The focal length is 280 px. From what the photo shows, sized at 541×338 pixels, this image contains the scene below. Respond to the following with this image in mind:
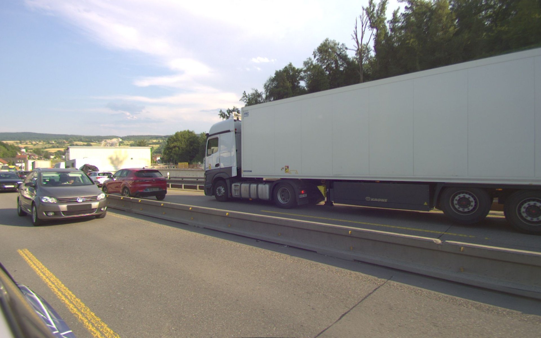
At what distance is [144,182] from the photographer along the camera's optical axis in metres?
12.3

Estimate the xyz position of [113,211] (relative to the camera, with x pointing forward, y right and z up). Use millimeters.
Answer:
(10222, -5537, -1541)

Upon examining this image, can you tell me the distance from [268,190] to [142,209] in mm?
4520

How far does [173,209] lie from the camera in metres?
8.13

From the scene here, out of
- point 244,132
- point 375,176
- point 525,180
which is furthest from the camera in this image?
point 244,132

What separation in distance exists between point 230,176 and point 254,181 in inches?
43.2

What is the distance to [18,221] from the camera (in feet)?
27.7

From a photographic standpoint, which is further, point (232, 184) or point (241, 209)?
point (232, 184)

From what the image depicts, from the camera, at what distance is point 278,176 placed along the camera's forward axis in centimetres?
1052

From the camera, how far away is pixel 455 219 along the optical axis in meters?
7.37

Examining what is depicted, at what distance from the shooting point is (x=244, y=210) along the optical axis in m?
10.3

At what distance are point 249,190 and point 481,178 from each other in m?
7.59

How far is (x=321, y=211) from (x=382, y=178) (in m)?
2.40

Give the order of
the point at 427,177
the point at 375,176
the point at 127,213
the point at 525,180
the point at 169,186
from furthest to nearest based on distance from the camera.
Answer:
the point at 169,186 → the point at 127,213 → the point at 375,176 → the point at 427,177 → the point at 525,180

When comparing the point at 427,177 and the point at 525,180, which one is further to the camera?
the point at 427,177

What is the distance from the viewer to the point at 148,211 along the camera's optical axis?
359 inches

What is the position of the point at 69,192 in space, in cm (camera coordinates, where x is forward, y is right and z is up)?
(849, -594, -71)

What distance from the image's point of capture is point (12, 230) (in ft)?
23.2

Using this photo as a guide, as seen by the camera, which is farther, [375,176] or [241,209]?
[241,209]

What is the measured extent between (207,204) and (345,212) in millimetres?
5756

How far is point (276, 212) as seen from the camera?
31.8ft

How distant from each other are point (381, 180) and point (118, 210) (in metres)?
9.16

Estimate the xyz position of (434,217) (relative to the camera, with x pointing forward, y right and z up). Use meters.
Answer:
(7.86, 4.70, -1.36)
